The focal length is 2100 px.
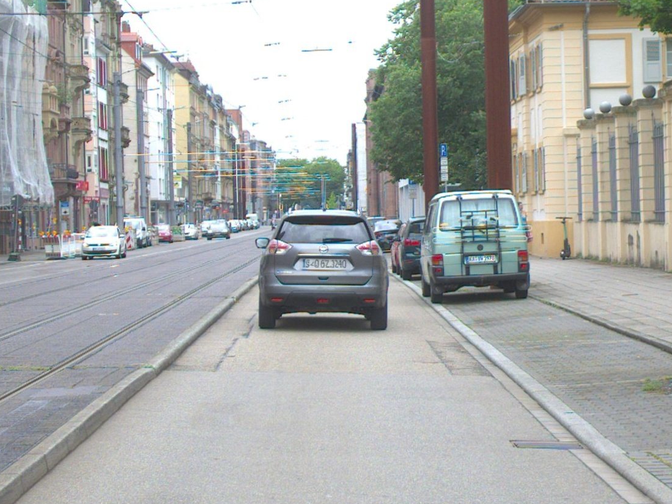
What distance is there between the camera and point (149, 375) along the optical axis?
18.5 m

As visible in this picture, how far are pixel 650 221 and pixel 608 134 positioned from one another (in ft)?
29.1

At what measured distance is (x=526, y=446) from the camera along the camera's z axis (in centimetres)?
1519

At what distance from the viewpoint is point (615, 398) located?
1813cm

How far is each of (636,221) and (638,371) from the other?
105 ft

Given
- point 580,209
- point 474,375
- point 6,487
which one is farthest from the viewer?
point 580,209

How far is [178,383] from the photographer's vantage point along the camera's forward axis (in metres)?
19.3

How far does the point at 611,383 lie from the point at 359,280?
917cm

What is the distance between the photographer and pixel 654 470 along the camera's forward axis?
13142mm

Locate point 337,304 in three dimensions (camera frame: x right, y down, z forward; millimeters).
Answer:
(27, 711, 28457)

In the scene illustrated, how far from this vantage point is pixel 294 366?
22.0 m

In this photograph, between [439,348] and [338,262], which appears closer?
[439,348]

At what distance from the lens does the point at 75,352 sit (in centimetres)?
2255

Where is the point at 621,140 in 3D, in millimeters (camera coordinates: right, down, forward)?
(7623, -2936, 55852)

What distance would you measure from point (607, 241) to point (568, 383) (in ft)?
132

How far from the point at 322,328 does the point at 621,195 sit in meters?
27.8

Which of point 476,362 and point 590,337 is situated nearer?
point 476,362

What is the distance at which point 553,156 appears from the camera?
68598 millimetres

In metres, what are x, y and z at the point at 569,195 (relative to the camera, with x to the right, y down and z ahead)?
(7.10, -1.71, 63.66)

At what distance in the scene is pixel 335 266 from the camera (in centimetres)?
2826

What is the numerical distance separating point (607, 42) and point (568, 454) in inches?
1971

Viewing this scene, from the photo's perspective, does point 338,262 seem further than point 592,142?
No

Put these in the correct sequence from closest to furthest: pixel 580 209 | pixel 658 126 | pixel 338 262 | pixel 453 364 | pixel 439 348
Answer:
pixel 453 364 < pixel 439 348 < pixel 338 262 < pixel 658 126 < pixel 580 209
